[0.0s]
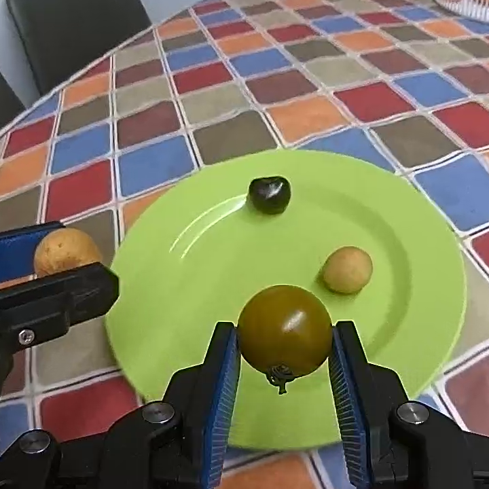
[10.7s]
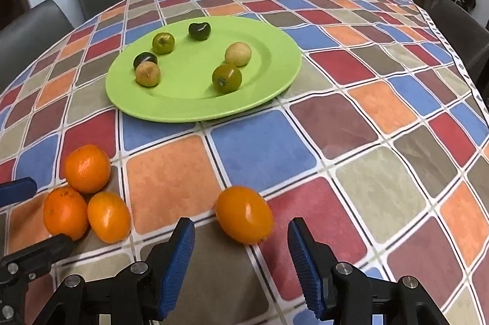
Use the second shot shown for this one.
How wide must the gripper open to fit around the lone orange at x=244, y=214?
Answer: approximately 0.038 m
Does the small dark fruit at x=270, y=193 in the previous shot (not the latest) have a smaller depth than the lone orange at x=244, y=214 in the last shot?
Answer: no
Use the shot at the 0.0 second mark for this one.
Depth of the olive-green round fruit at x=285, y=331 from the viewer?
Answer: approximately 0.111 m
